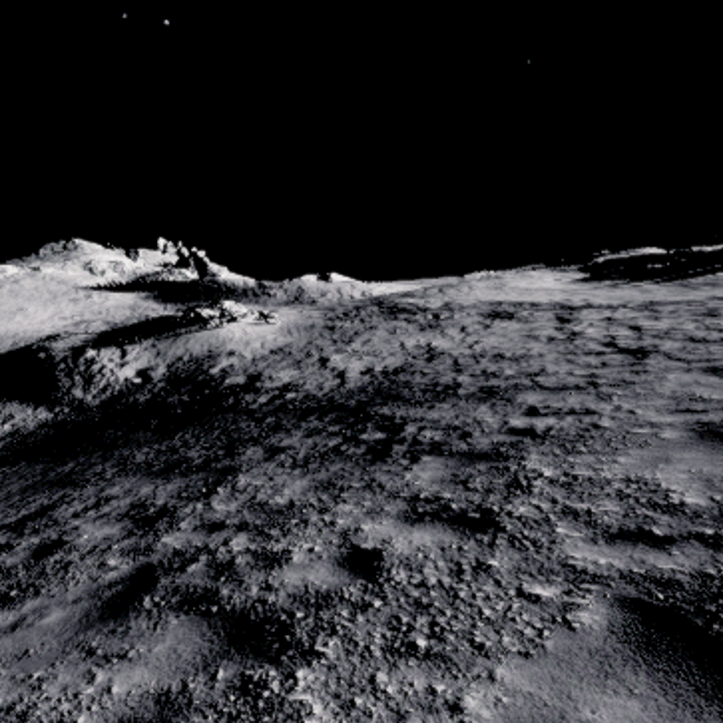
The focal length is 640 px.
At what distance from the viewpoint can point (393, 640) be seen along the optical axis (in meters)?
3.48

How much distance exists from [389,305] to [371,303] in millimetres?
2982

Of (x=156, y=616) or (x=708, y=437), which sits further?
(x=708, y=437)

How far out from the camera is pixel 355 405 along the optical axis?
13.8m

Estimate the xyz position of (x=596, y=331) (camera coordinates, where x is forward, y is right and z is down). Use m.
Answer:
(19.47, 7.10, -0.80)

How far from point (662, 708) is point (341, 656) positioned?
64.4 inches

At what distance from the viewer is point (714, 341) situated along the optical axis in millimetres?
13462

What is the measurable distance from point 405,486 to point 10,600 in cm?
383

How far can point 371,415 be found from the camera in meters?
12.1

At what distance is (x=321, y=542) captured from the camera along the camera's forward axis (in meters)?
5.34

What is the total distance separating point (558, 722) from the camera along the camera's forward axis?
8.41 feet

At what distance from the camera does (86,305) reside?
65.4 meters

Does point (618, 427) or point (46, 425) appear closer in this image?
point (618, 427)

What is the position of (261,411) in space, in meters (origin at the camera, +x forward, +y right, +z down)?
(16.14, -2.53, 1.33)

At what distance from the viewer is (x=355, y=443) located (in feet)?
31.6

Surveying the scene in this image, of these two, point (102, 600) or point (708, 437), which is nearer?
point (102, 600)

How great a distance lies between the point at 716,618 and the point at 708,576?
504 mm

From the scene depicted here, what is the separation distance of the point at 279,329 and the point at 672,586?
33416 millimetres

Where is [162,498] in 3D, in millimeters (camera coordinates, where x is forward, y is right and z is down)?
(8425, -2682, 1880)

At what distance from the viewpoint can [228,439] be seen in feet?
42.3

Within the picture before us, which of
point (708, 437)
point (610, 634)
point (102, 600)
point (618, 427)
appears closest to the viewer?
point (610, 634)

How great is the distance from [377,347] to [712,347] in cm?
1504

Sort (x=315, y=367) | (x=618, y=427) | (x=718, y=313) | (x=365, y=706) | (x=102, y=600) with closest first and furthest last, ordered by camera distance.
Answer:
(x=365, y=706) < (x=102, y=600) < (x=618, y=427) < (x=718, y=313) < (x=315, y=367)
